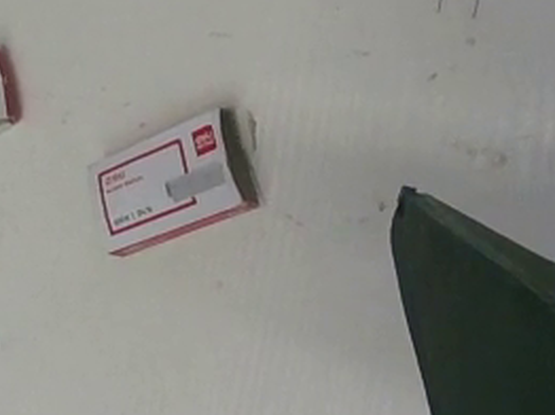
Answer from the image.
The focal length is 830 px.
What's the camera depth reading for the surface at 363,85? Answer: 29.3 cm.
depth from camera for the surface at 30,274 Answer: 36.8 cm.
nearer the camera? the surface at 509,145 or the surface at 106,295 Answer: The surface at 509,145.
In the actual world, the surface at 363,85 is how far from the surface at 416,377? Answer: 10.0 cm.
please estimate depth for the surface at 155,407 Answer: 34.0 cm.
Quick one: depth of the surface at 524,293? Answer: 10.4 cm.
